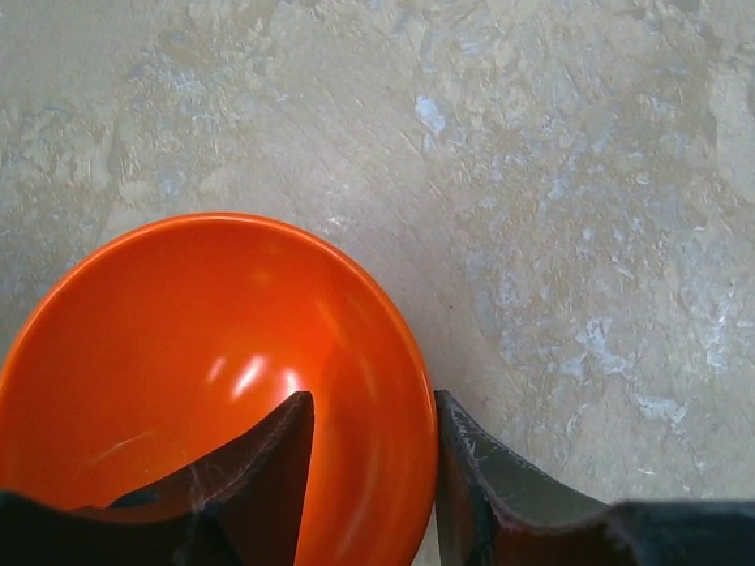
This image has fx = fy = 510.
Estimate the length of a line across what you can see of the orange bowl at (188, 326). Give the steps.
True size ≈ 10.8 cm
Edge pixels: (36, 309), (433, 488)
Apparent size = √((433 − 36)² + (488 − 309)²) = 435 px
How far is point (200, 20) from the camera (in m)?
0.20
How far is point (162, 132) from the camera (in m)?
0.19
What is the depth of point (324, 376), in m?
0.15
